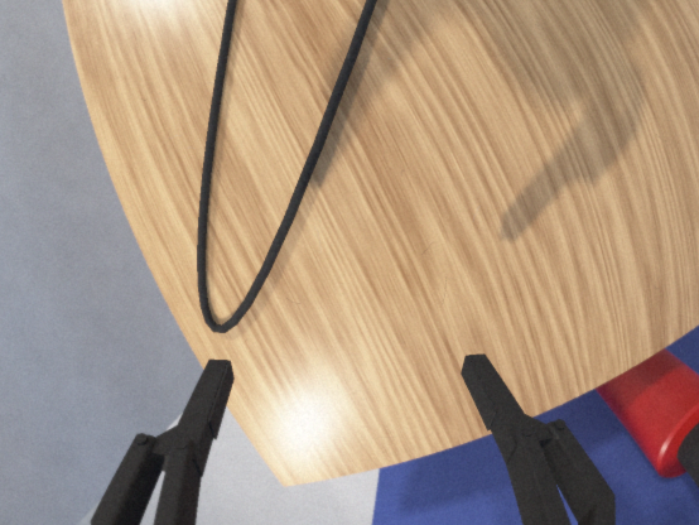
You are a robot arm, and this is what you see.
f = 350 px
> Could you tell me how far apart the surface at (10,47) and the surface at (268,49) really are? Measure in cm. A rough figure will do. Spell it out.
seventy-six centimetres
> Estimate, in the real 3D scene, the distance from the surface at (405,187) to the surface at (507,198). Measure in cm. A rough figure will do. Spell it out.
six centimetres
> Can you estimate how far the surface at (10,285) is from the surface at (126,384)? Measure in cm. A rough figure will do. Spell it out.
twenty-five centimetres
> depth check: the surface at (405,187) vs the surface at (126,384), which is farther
the surface at (126,384)
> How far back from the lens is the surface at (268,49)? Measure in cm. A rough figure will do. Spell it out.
nineteen centimetres
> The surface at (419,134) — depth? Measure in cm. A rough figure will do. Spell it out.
eighteen centimetres
